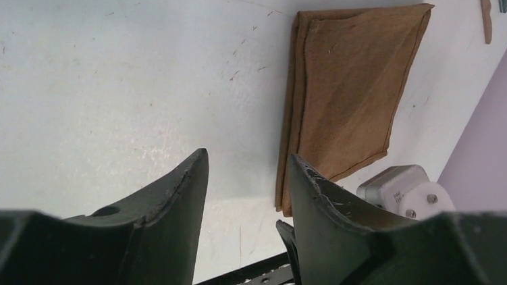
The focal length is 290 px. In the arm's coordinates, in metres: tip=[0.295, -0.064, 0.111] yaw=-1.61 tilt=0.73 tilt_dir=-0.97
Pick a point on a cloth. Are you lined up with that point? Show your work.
Cloth: at (355, 45)
Spot straight below the gripper: (170, 98)
Error right in the image ≈ 0.214 m
Error up in the image ≈ 0.015 m
Image right, in the arm's axes = (cos(yaw), sin(yaw)) = (cos(-1.61), sin(-1.61)) = (-0.039, -0.999)
Image up, in the arm's axes = (-sin(yaw), cos(yaw)) = (0.999, -0.039)
Move = error right * image right + error up * image up = 0.214 * (-0.039, -0.999) + 0.015 * (0.999, -0.039) = (0.007, -0.214) m
Target = tip + move = (0.295, -0.064) + (0.007, -0.214) = (0.302, -0.278) m
Length of the move = sqrt(0.007^2 + (-0.214)^2) = 0.214 m
Lined up (within 0.02 m)? 0.214 >= 0.02, so no
